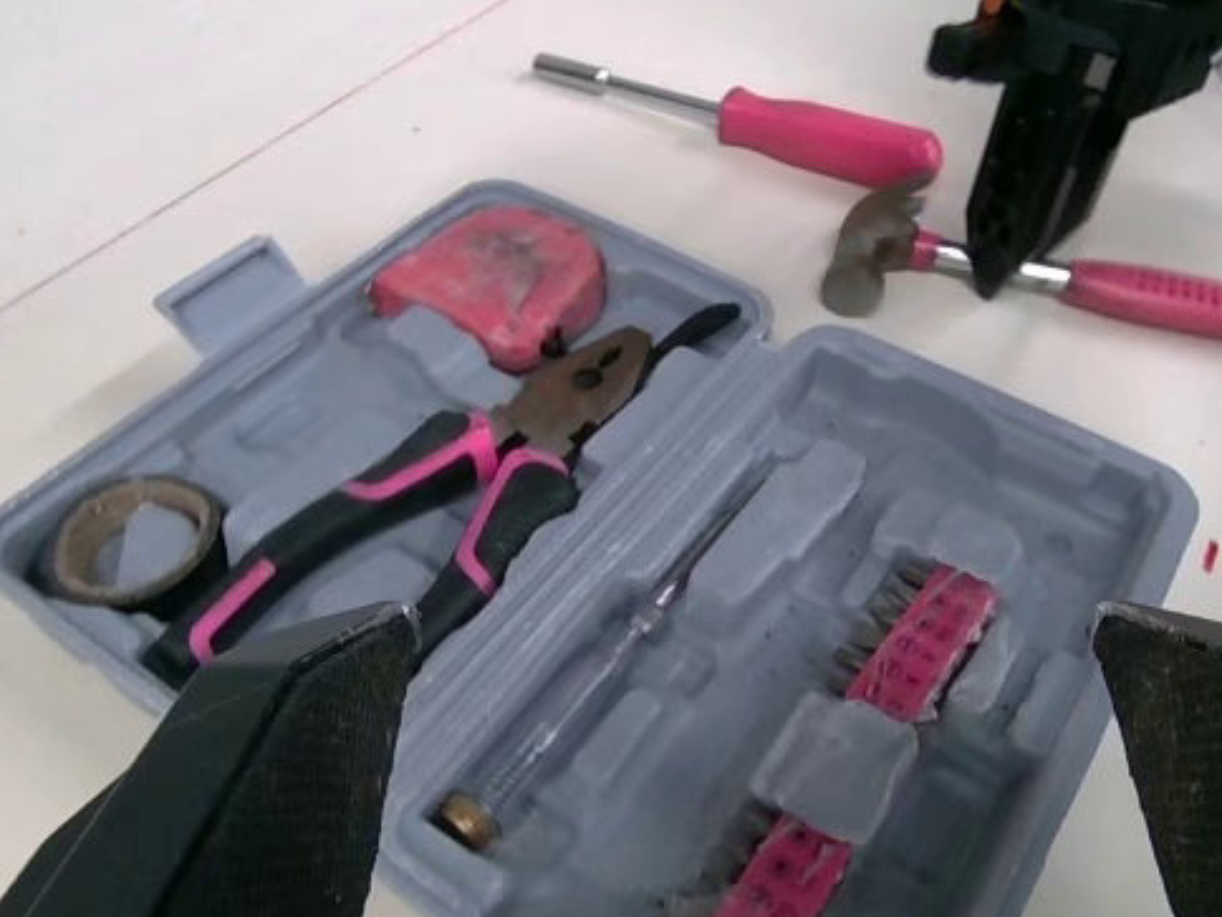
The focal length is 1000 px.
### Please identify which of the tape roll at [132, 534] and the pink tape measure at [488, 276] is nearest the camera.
The tape roll

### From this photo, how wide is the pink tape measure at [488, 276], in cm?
6 cm

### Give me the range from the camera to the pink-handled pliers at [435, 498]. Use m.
0.26 m

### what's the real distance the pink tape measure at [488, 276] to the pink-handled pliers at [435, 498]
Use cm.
8 cm

